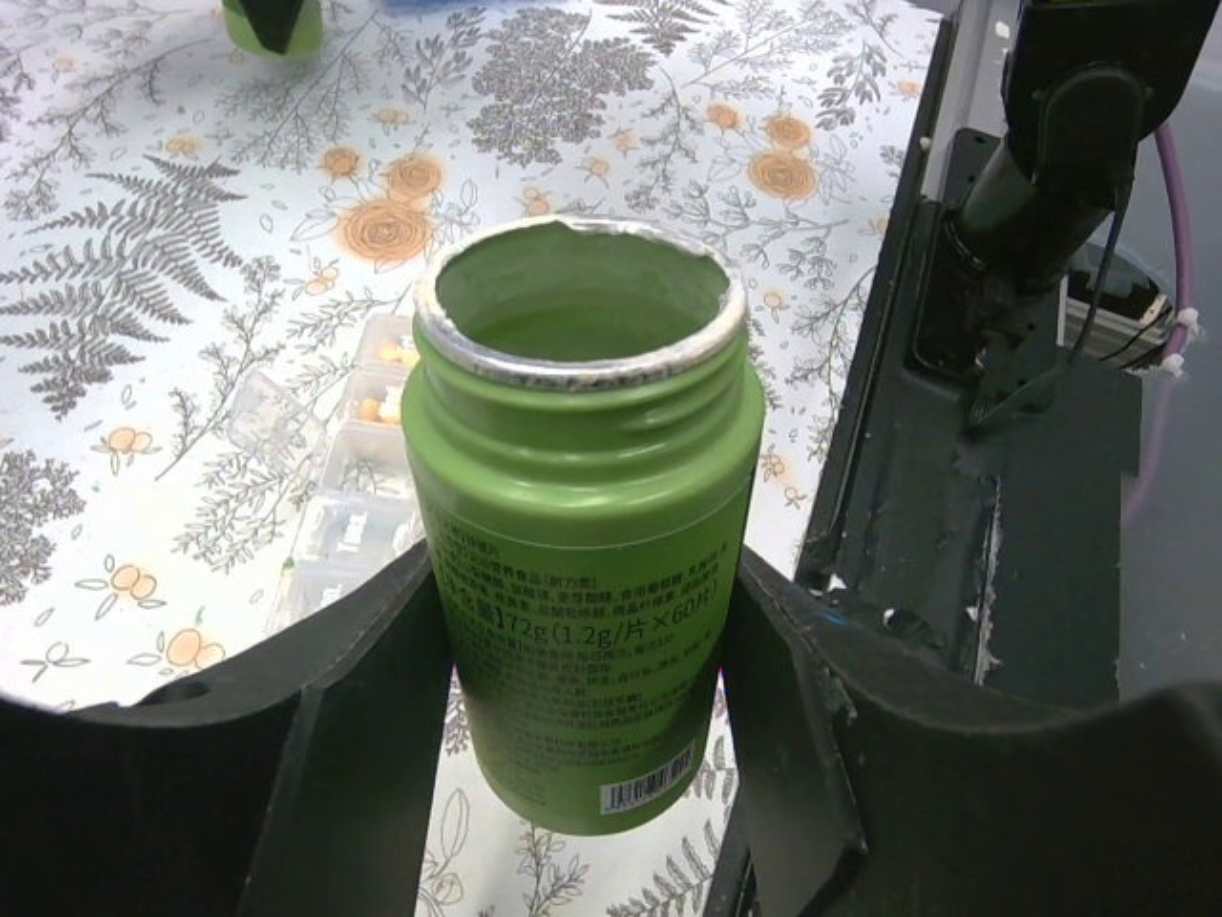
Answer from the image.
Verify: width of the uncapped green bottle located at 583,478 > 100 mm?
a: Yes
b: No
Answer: b: No
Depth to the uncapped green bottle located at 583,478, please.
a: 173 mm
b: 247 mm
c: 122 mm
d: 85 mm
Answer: d: 85 mm
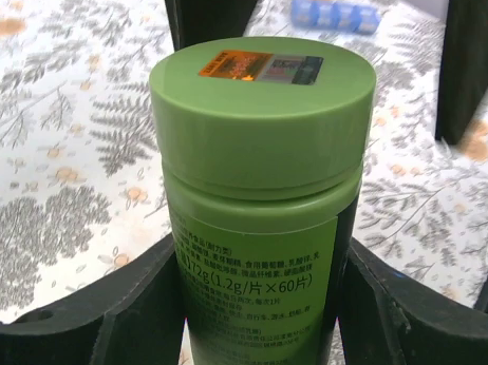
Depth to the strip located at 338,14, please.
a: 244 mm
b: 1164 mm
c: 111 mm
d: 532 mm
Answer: d: 532 mm
